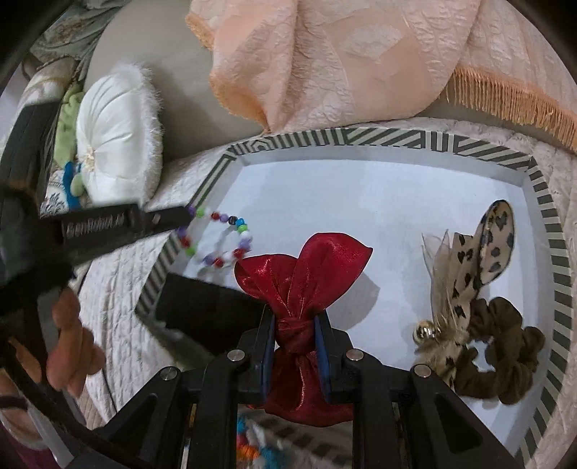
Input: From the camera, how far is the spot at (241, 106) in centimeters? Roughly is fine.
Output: Approximately 27 cm
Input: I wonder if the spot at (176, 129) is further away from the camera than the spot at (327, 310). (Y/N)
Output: Y
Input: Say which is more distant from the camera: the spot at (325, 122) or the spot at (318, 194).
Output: The spot at (325, 122)
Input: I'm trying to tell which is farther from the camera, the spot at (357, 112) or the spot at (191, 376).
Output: The spot at (357, 112)
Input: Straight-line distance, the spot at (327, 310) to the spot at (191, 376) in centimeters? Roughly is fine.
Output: Approximately 10 cm
